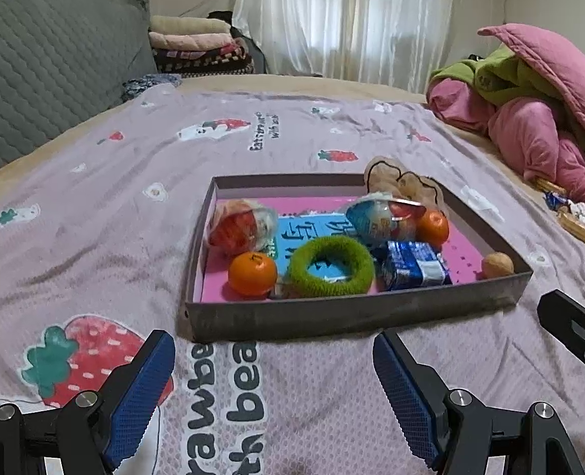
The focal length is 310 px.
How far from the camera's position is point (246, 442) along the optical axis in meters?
0.15

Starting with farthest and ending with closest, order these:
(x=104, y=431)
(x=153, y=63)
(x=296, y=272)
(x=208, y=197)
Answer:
(x=153, y=63), (x=208, y=197), (x=296, y=272), (x=104, y=431)

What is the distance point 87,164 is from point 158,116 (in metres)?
0.29

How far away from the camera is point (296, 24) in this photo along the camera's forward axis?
2263mm

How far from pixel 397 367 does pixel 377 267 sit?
0.19 m

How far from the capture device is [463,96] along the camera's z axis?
88.0 centimetres

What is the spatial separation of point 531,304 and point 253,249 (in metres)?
0.28

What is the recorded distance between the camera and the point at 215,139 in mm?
565

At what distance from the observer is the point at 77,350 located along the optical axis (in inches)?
6.89

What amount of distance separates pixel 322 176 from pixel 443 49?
121.41 inches

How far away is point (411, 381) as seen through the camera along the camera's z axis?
82mm

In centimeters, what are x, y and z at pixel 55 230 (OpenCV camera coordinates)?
(-27.9, -1.1, 29.3)

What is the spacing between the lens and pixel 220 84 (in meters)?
1.26

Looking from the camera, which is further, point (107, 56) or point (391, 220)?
point (107, 56)

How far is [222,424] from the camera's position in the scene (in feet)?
0.52

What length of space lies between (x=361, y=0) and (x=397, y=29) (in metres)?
0.43

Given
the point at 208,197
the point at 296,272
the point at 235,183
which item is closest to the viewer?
the point at 296,272

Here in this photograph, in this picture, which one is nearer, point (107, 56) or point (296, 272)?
point (296, 272)

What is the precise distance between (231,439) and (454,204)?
36.1cm

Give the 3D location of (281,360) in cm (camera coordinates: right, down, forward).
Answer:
(-0.7, 8.1, 19.5)

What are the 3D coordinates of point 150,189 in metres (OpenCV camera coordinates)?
(-0.182, -0.063, 0.371)

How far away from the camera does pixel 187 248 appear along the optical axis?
0.963 feet

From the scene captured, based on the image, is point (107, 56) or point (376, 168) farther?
point (107, 56)
